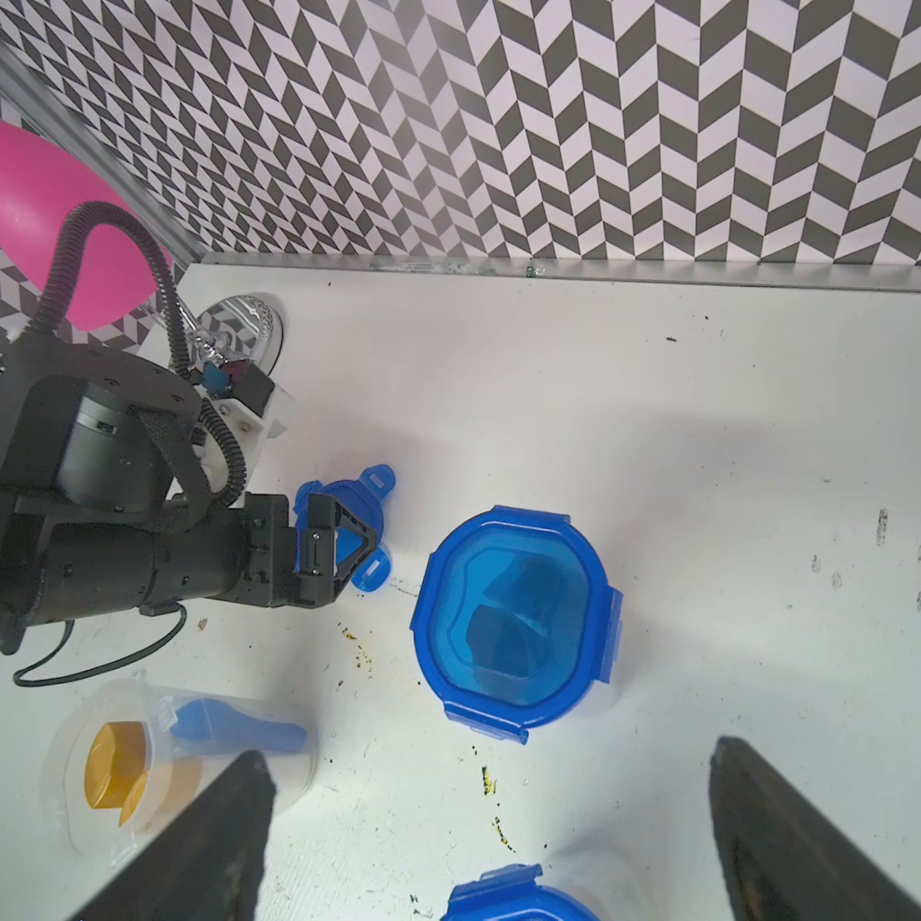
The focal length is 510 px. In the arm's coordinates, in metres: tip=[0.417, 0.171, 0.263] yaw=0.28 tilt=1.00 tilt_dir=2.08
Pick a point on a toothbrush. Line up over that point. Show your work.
Toothbrush: pixel (239, 731)
Where the gripper would land: (602, 781)
Gap right in the picture ≈ -0.204 m
Gap up in the picture ≈ 0.021 m
Picture right, in the arm's axes = (cos(yaw), sin(yaw)) = (cos(0.28), sin(0.28)) = (0.961, 0.276)
Picture up, in the arm's axes = (-sin(yaw), cos(yaw)) = (-0.276, 0.961)
Move = gap right * picture right + gap up * picture up = -0.204 * (0.961, 0.276) + 0.021 * (-0.276, 0.961) = (-0.202, -0.036) m
New position = tip + move = (0.417, 0.171) + (-0.202, -0.036) = (0.215, 0.135) m
Distance to move = sqrt((-0.202)^2 + (-0.036)^2) = 0.205 m
Lined up before moving (within 0.02 m)? 0.205 >= 0.02, so no
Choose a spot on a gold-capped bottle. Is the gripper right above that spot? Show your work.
Gold-capped bottle: pixel (117, 765)
Where the gripper would land: (602, 781)
Gap right in the picture ≈ -0.257 m
Gap up in the picture ≈ 0.003 m
Picture right, in the arm's axes = (cos(yaw), sin(yaw)) = (cos(0.28), sin(0.28)) = (0.961, 0.276)
Picture up, in the arm's axes = (-sin(yaw), cos(yaw)) = (-0.276, 0.961)
Move = gap right * picture right + gap up * picture up = -0.257 * (0.961, 0.276) + 0.003 * (-0.276, 0.961) = (-0.248, -0.068) m
New position = tip + move = (0.417, 0.171) + (-0.248, -0.068) = (0.169, 0.103) m
Distance to move = sqrt((-0.248)^2 + (-0.068)^2) = 0.257 m
Lined up (within 0.02 m)? 0.257 >= 0.02, so no
